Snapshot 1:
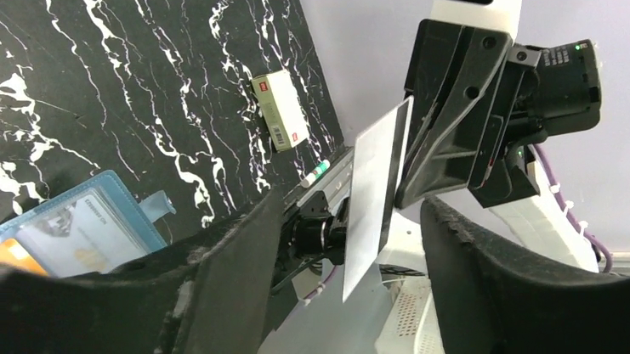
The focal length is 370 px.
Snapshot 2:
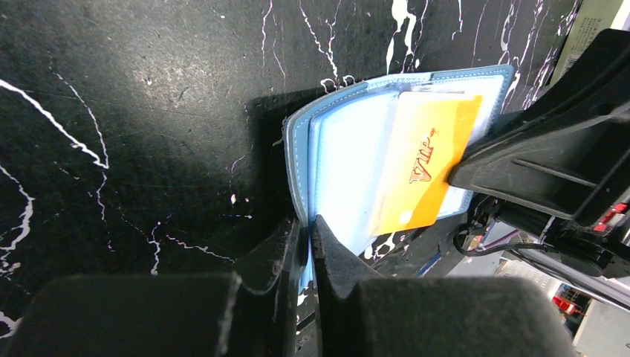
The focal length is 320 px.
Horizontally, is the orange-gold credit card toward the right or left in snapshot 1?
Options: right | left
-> left
